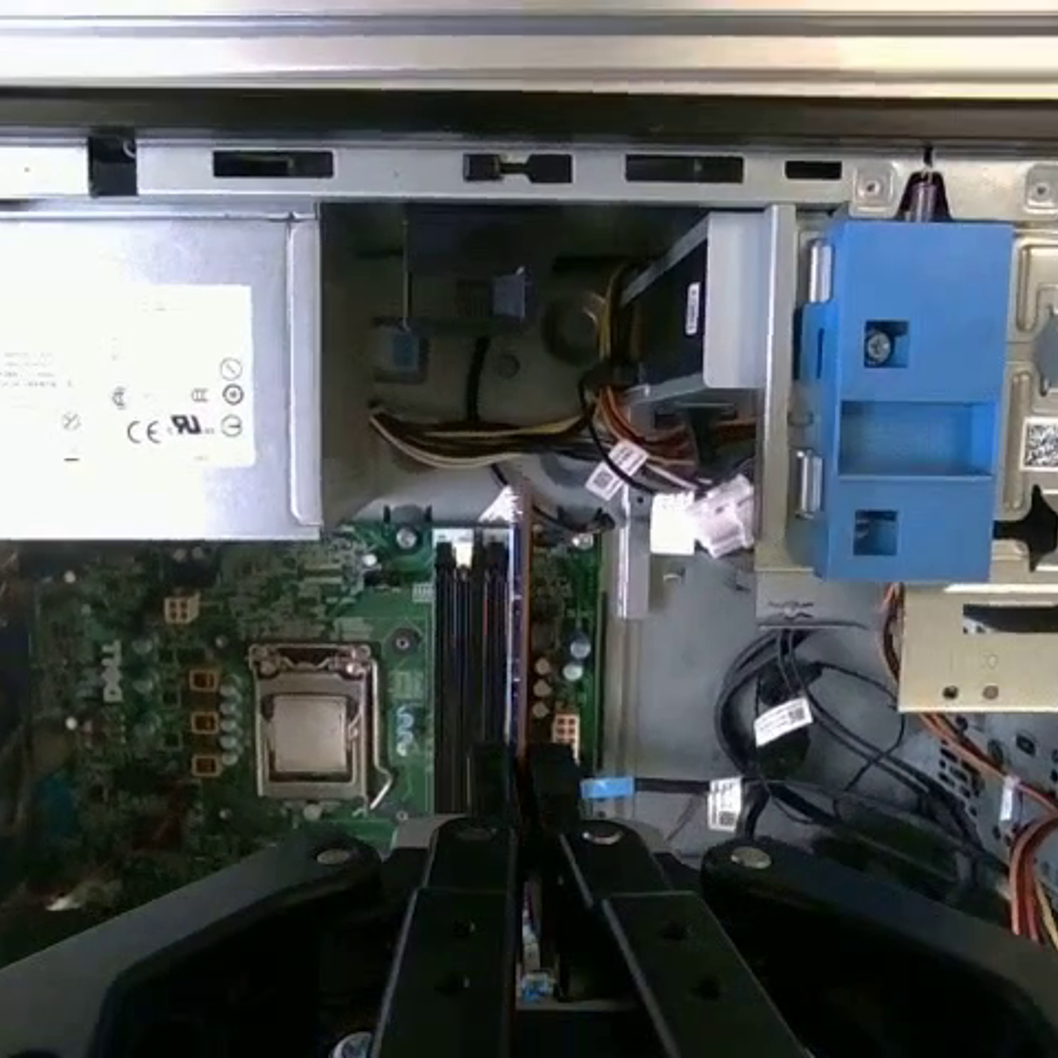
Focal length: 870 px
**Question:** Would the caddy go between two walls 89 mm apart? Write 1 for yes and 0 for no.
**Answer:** 1

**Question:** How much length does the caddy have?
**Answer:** At full length, the caddy measures close to 81 mm.

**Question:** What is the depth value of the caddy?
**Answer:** Along the camera's viewing axis, the caddy is 197 mm out.

